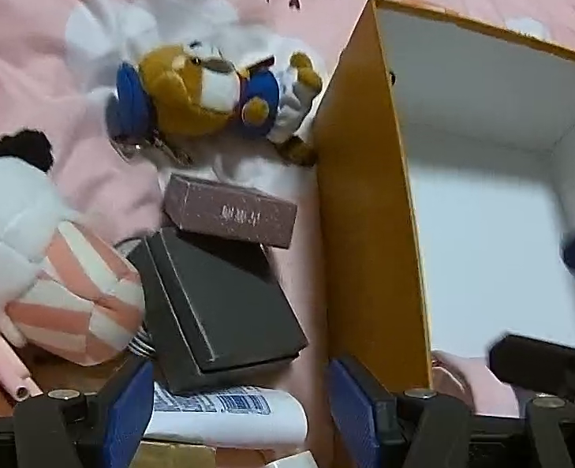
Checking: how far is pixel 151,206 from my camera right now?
339 millimetres
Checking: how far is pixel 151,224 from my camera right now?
334 millimetres
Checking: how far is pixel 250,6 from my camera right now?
429 millimetres
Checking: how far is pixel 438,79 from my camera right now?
397 millimetres
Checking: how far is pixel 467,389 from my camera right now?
225 millimetres
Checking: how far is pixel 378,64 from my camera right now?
312 millimetres
